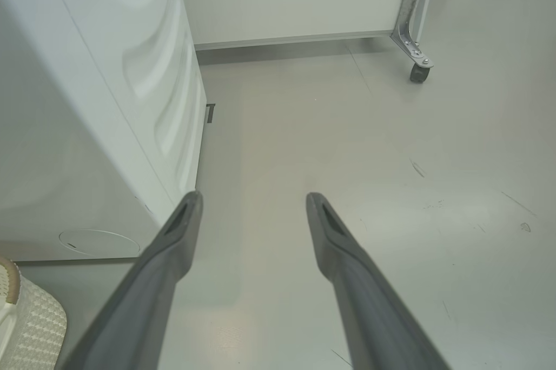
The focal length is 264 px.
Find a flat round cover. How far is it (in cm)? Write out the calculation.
Pixel: (100, 242)
Edges: (60, 243), (138, 243)
Size in pixels = 138 − 60 = 78 px
Real size ≈ 11.8 cm
Distance from the camera = focal length × real size / size in pixels = 264 × 11.8 / 78 = 39.9 cm
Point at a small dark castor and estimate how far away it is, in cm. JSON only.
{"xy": [419, 74], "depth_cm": 73.9}
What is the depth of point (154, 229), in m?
0.360
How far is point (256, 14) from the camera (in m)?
0.762
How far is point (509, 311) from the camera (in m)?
0.369
